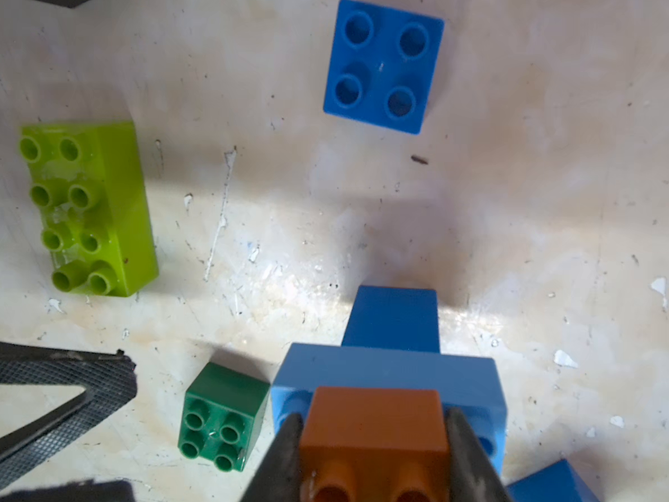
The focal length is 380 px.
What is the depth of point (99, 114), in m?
0.152
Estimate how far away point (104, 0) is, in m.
0.139
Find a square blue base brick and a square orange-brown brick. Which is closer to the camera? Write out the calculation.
Square blue base brick: pixel (462, 378), depth ≈ 10.6 cm
Square orange-brown brick: pixel (372, 442), depth ≈ 7.9 cm
Depths: 7.9 < 10.6
Answer: square orange-brown brick
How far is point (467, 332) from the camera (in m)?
0.156
